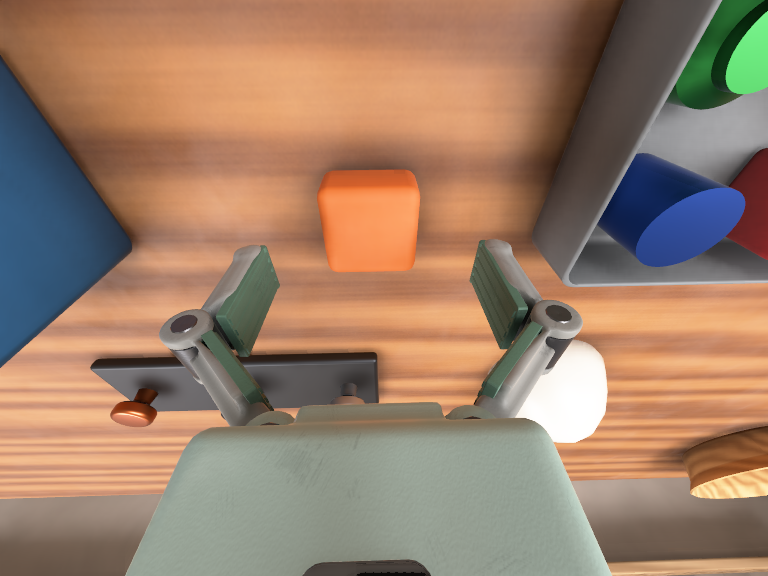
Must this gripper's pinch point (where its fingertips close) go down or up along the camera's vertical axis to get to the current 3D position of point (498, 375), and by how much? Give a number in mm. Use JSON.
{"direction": "down", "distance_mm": 36}

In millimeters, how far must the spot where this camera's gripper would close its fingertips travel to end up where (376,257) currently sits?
16

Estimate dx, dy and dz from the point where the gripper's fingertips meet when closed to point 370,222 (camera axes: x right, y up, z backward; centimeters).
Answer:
(-0.2, 2.0, -0.2)

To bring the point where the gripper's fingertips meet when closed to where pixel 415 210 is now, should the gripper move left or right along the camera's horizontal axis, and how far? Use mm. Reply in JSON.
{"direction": "right", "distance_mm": 20}

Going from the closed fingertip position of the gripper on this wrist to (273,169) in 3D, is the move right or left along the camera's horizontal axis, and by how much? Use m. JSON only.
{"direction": "left", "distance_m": 0.055}

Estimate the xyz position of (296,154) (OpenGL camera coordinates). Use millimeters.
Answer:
(-46, 70, -146)

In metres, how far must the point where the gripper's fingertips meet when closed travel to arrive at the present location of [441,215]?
0.062

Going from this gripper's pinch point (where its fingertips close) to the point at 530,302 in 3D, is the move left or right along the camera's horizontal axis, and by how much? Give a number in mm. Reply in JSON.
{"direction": "right", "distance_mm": 57}

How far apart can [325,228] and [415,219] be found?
0.148ft

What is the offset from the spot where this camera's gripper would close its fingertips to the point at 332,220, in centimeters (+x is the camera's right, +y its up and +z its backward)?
(-2.0, 2.1, -0.1)

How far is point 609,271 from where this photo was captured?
15.9cm

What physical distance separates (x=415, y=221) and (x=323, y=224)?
46mm

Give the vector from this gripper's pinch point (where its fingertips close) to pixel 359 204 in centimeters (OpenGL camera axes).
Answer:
(-0.7, 2.7, 0.5)

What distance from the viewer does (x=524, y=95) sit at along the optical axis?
0.131 meters

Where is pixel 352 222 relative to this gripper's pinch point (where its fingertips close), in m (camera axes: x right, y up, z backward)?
(-0.011, 0.020, -0.002)

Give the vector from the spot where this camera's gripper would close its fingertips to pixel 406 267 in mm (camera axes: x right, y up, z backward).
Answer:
(17, -1, -21)

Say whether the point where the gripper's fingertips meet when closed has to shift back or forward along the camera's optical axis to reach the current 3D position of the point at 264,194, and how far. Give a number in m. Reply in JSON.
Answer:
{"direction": "forward", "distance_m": 0.024}

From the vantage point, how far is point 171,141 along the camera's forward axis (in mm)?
140

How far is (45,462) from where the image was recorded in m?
0.436

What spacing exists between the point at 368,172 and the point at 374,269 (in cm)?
5.1
